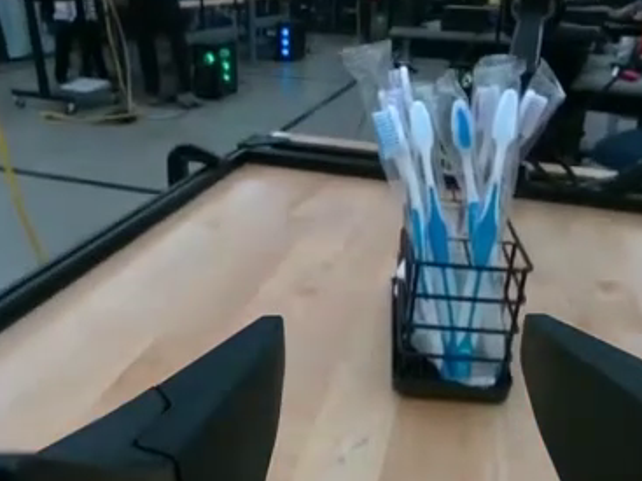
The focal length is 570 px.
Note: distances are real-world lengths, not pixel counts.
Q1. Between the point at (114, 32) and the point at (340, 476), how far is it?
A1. 15.3 ft.

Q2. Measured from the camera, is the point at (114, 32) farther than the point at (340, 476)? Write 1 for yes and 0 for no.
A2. 1

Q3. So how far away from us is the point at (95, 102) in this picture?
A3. 14.6 ft.

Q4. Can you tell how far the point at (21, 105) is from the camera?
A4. 14.5 ft.

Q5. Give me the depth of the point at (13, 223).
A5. 8.5 ft.

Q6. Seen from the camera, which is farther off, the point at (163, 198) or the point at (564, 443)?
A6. The point at (163, 198).

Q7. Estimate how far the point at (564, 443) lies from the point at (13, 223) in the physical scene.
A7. 9.4 ft.

